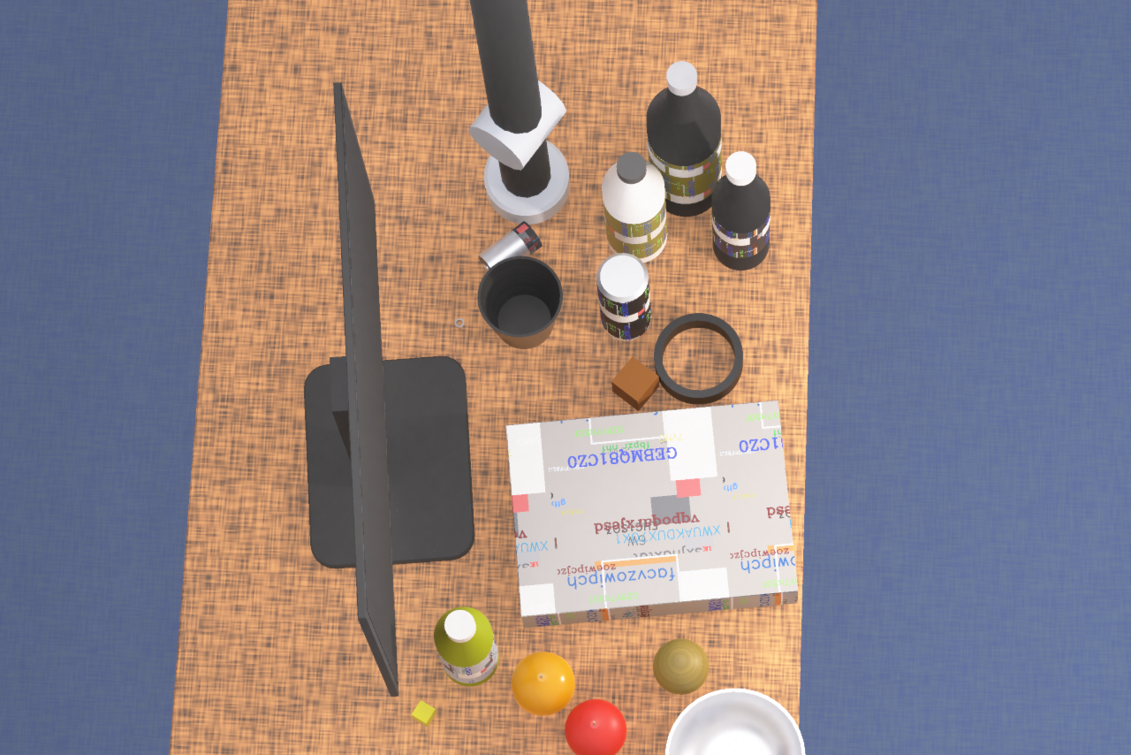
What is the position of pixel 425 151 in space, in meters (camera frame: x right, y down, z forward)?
(-0.150, -0.241, 3.851)

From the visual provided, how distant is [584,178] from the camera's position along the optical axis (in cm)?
383.3

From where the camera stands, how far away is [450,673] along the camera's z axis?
3.640 metres

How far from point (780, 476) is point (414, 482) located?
14.95 inches

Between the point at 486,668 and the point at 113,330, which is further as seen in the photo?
the point at 113,330

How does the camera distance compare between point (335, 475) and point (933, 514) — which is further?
point (933, 514)

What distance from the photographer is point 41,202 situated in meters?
4.602

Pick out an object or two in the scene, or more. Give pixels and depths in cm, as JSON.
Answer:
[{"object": "box", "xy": [651, 514], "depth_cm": 366.7}]

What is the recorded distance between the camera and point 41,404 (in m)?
4.520

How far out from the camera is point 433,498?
372.4 centimetres

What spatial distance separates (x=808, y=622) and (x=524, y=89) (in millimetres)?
1099

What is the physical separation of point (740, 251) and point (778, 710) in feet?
1.575

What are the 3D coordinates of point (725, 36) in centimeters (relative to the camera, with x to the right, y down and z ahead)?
(17.2, -36.6, 387.4)

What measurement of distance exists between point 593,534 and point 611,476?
64 mm

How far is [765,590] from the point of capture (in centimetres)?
363.7

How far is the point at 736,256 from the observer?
12.313 ft

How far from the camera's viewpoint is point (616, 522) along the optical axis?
3.666m

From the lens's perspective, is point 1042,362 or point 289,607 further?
point 1042,362
